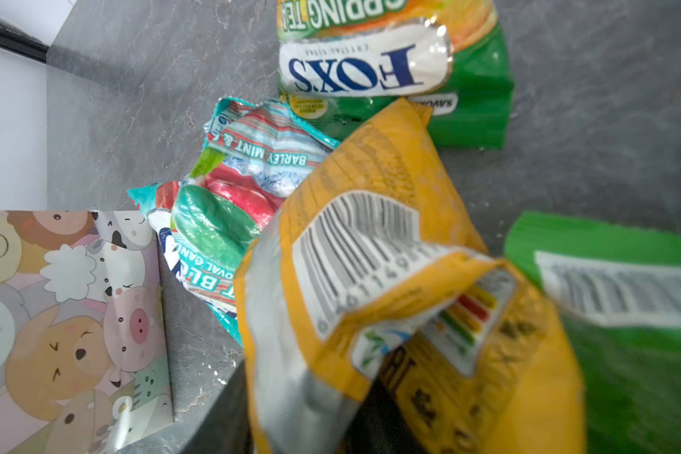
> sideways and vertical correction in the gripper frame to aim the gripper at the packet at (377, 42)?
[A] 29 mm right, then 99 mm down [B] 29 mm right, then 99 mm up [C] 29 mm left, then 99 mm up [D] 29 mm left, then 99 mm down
B
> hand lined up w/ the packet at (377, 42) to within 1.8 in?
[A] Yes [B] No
B
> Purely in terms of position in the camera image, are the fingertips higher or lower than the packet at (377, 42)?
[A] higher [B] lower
B
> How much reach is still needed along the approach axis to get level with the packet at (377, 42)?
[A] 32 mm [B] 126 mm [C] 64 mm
C
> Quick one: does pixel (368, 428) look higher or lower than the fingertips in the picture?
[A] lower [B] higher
A
